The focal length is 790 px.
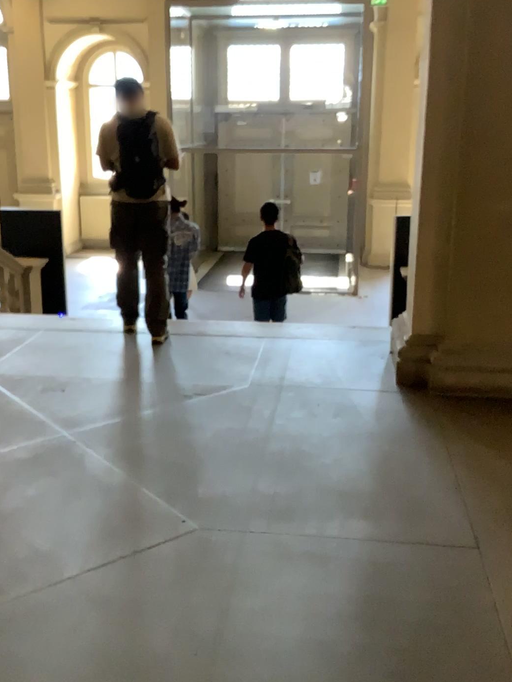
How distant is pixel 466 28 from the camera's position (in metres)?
4.03

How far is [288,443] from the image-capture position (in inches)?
150

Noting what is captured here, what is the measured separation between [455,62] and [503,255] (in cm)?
106

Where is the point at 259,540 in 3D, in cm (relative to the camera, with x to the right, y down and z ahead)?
(1, 73, 296)

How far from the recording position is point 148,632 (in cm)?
243

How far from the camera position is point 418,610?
2548 millimetres

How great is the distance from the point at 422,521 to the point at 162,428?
143 centimetres

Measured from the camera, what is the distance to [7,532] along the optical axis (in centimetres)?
297

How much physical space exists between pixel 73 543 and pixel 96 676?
730 mm

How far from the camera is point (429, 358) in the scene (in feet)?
14.9

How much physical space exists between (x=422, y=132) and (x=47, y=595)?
10.1 ft

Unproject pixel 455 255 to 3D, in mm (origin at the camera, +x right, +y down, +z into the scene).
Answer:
(1104, -478, 4391)

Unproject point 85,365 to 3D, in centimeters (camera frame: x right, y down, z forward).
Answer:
(-106, 15, 490)

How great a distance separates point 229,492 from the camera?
131 inches

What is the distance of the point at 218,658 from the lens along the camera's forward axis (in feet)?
7.62

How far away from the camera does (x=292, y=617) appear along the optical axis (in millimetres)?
2513
